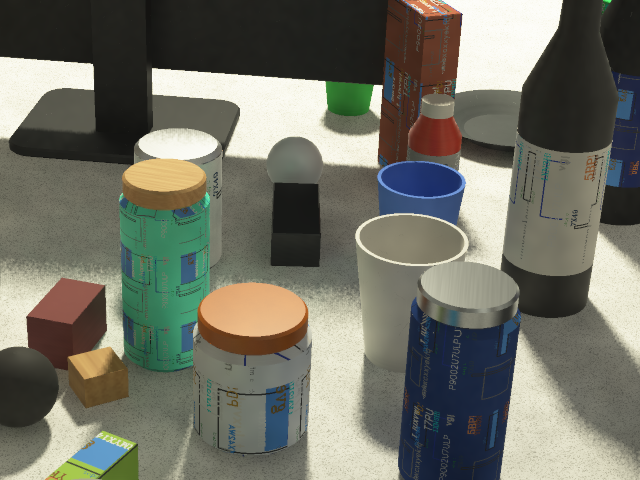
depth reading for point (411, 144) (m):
1.24
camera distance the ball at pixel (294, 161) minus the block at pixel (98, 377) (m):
0.30
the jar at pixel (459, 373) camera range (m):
0.84
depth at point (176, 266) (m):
0.97
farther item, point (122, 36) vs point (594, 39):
point (122, 36)
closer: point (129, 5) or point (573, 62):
point (573, 62)
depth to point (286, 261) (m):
1.17
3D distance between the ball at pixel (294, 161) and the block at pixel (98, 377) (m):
0.38
